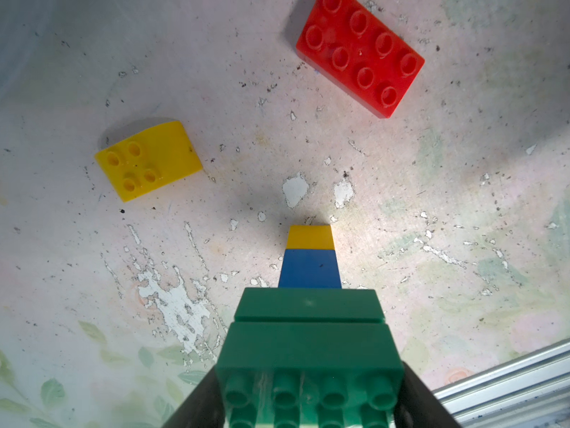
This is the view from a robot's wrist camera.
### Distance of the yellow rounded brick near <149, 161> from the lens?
Roughly 151 mm.

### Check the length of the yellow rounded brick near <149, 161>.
around 57 mm

